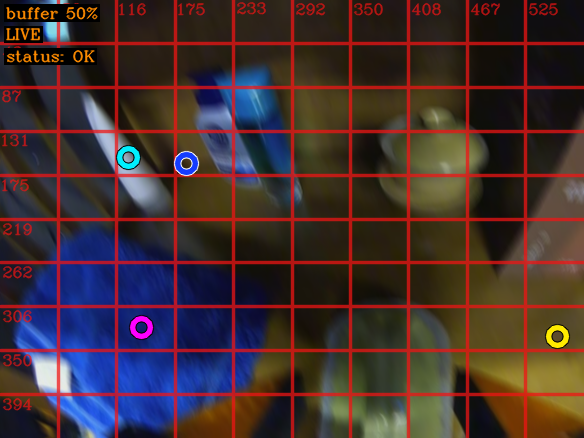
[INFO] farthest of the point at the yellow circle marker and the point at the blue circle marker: the point at the blue circle marker
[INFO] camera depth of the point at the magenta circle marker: 7 inches
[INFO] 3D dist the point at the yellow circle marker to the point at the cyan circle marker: 16 inches
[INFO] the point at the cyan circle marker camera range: 11 inches
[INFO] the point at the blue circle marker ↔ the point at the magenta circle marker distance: 11 inches
